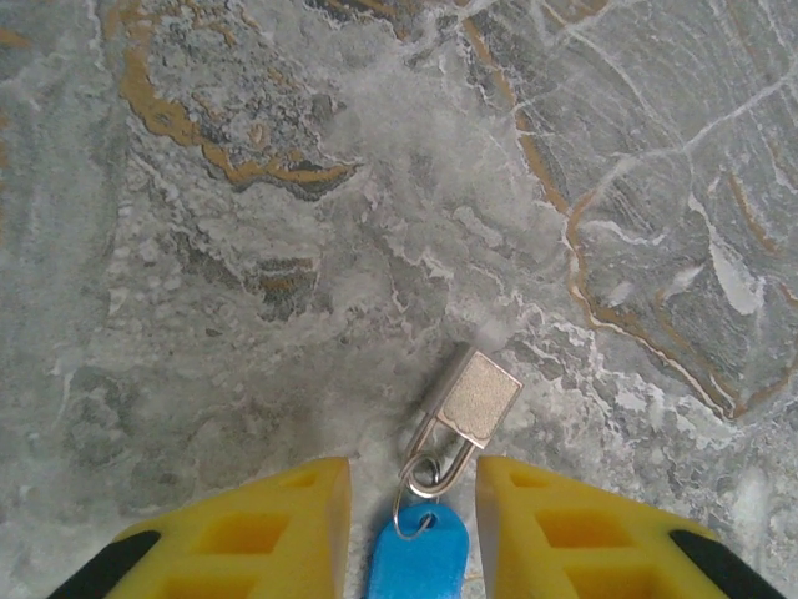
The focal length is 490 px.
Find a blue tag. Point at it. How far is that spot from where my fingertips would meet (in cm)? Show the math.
Where the fingertips would meet: pixel (412, 484), depth ≈ 9.3 cm
Blue tag: pixel (425, 567), depth ≈ 10.8 cm
Forward = object depth - fingertip depth = 10.8 - 9.3 = 1.5 cm
Right of the fingertips ≈ 0.3 cm
Down from the fingertips ≈ 2.4 cm
Total distance = √(forward² + right² + down²) = √(1.5² + 0.3² + 2.4²) = 2.8 cm
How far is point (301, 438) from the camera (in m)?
0.100
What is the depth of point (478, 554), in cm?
11.7
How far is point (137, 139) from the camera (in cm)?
8.7
